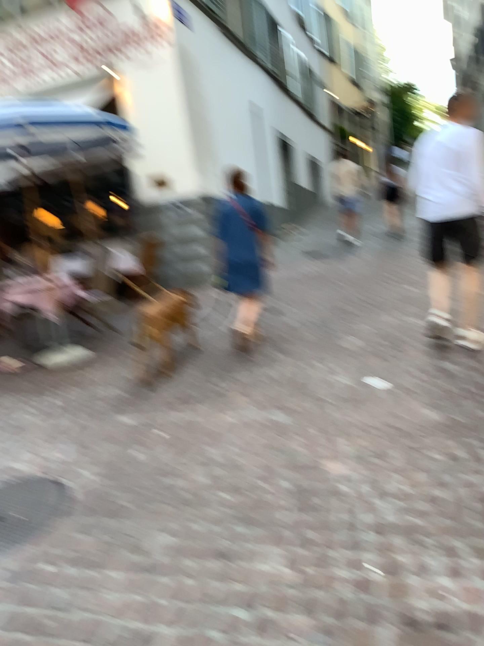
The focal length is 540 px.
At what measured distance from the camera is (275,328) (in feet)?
15.2

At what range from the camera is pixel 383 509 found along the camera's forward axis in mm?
2252

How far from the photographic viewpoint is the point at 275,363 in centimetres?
407

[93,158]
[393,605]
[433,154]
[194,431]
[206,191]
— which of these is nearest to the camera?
[393,605]

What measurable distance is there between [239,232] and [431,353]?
1812 millimetres

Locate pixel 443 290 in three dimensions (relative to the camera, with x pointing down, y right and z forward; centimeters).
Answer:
(-19, 153, 405)

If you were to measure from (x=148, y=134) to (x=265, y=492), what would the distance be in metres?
3.14

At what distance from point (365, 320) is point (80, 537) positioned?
2.92 meters

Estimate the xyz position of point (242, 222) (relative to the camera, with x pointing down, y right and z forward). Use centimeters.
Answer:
(-80, 1, 458)

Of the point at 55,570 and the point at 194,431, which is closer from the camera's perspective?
the point at 55,570

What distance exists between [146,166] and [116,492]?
2.79 meters

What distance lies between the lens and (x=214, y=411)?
11.4 feet

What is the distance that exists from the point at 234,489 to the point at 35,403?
1.87 m

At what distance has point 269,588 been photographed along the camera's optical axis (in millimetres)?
1899

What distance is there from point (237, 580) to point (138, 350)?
94.1 inches

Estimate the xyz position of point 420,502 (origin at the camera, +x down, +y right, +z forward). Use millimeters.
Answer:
(789, 763, 2277)

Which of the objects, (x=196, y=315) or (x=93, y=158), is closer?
(x=93, y=158)

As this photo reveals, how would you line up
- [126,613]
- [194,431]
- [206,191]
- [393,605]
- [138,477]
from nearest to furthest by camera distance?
[393,605]
[126,613]
[138,477]
[194,431]
[206,191]

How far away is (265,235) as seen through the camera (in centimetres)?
475

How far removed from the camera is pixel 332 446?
2826mm

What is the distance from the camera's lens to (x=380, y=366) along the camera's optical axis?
3.83 m

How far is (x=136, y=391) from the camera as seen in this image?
3.87m

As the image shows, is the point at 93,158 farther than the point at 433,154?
Yes
